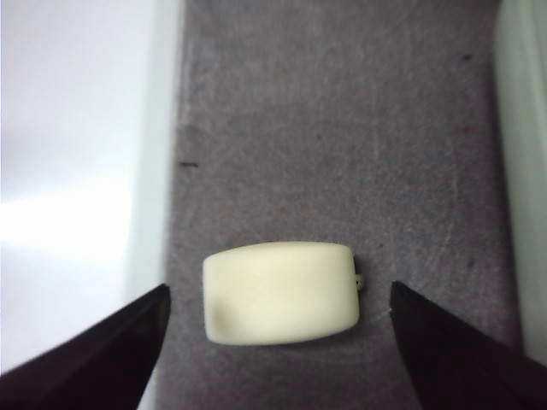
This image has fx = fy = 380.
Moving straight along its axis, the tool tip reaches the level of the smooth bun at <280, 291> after 1 centimeter.
